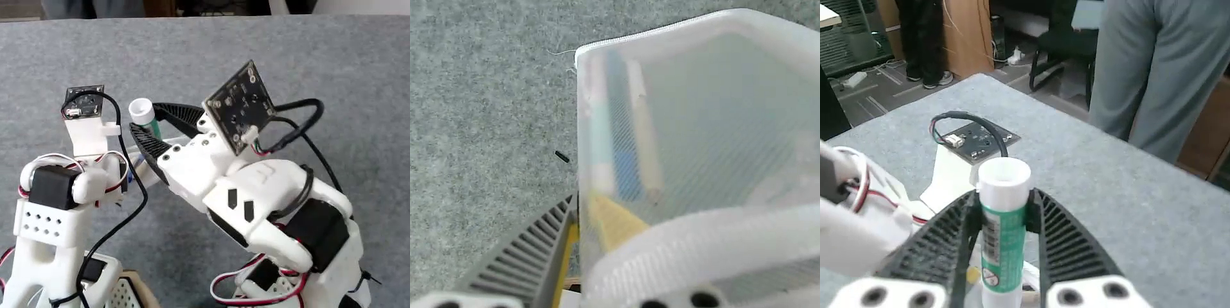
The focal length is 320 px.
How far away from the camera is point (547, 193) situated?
25.1 centimetres

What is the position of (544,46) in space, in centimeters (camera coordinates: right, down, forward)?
(-5.3, -8.1, 23.5)

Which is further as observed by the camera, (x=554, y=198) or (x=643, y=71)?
(x=554, y=198)

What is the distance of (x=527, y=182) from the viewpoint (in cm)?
24.7

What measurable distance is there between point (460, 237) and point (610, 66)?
0.577ft

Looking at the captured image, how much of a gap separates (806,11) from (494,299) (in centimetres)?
30.2

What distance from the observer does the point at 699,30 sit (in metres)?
0.222

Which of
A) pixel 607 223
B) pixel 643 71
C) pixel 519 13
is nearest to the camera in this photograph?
pixel 607 223

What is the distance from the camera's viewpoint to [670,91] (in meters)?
0.202

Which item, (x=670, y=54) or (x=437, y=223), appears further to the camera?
(x=437, y=223)

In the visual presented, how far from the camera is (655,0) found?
24.2 cm

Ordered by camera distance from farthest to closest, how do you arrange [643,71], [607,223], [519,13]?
[519,13], [643,71], [607,223]

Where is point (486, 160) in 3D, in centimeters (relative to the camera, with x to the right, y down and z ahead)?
(-9.9, 0.5, 24.1)

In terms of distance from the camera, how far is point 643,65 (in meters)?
0.212

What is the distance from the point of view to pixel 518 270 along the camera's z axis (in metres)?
0.078

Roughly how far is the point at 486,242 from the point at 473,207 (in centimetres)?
3.0

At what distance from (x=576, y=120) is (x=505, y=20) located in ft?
0.294

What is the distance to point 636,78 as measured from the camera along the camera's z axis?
0.205 metres

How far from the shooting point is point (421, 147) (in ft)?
0.767

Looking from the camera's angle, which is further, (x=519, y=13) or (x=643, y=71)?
(x=519, y=13)

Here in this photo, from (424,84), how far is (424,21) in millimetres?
45

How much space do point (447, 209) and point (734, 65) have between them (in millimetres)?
232

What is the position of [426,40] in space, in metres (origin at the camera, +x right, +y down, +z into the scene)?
(-0.137, -0.083, 0.223)
